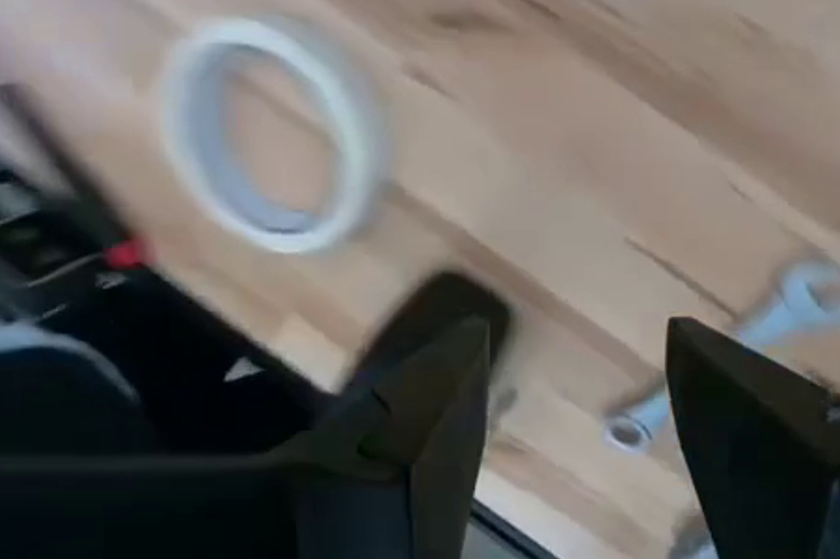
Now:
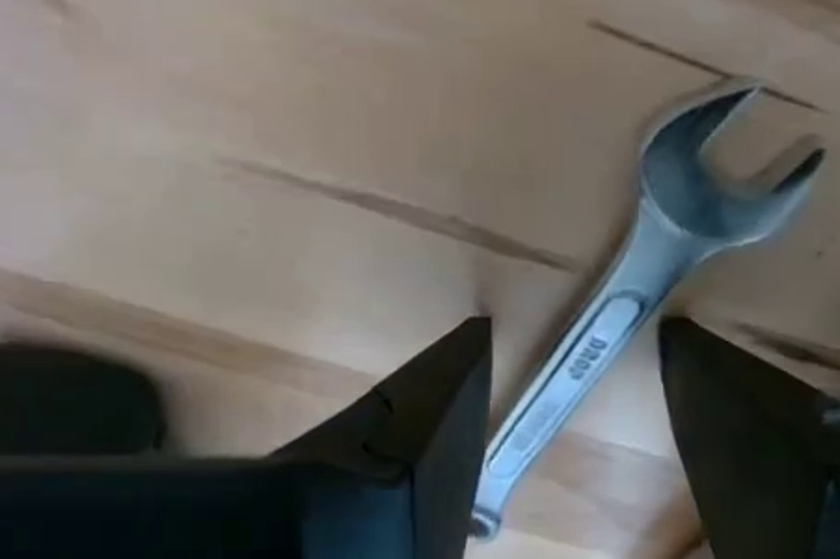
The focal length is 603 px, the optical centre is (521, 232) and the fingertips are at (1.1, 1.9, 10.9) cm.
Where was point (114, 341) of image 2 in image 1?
[499, 284]
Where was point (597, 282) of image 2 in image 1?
[741, 323]
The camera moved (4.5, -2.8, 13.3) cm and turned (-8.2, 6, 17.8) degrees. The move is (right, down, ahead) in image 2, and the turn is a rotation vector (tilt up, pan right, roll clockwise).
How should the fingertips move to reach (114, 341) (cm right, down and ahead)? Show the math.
In image 1: (499, 284)
Lens distortion: small
Without the rotation = (499, 284) rotated by (8.2, -6, -17.8) degrees = (440, 213)
Shift in x = 440 - 114 = 326 px
Pixels from centre = 440 - 521 = -81 px
Depth = (focal length * move right - pixels from centre * move ahead) / shift = (603 * 4.5 - (-81) * 13.3) / 326 = (2713.5 - (-1077.3)) / 326 = 3790.8 / 326 = 11.6 cm
Right of the camera = (x - centre x) * depth / focal length = (114 - 521) * 11.6 / 603 = -7.8 cm
Down from the camera = (y - centre y) * depth / focal length = (341 - 232) * 11.6 / 603 = 2.1 cm
From the fingertips = (right, down, depth) - fingertips = (-7.8, 2.1, 11.6) - (1.1, 1.9, 10.9) = (-8.9, 0.2, 0.7) cm
Is that point where the fingertips would close? no
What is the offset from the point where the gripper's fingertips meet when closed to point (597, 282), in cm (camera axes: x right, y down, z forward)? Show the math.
In image 1: (741, 323)
Lens distortion: small
Without the rotation = (741, 323) rotated by (8.2, -6, -17.8) degrees = (675, 177)
Shift in y = 177 - 282 = -105 px
Pixels from centre = 177 - 232 = -55 px
Depth = (focal length * move down - pixels from centre * move ahead) / shift = (603 * (-2.8) - (-55) * 13.3) / (-105) = (-1688.4 - (-731.5)) / (-105) = -956.9 / (-105) = 9.1 cm
Right of the camera = (x - centre x) * depth / focal length = (597 - 521) * 9.1 / 603 = 1.1 cm
Down from the camera = (y - centre y) * depth / focal length = (282 - 232) * 9.1 / 603 = 0.8 cm
From the fingertips = (right, down, depth) - fingertips = (1.1, 0.8, 9.1) - (1.1, 1.9, 10.9) = (0.0, -1.1, -1.8) cm
Is that point where the fingertips would close? maybe
